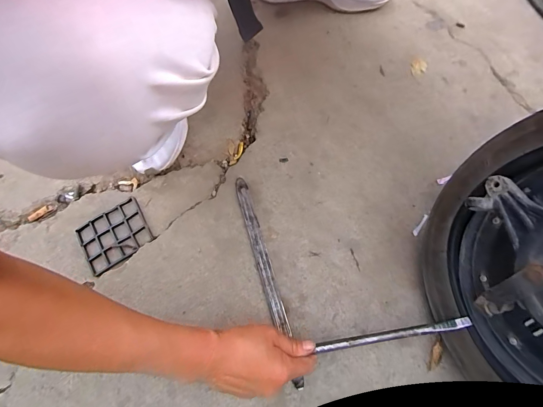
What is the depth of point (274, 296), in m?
0.45
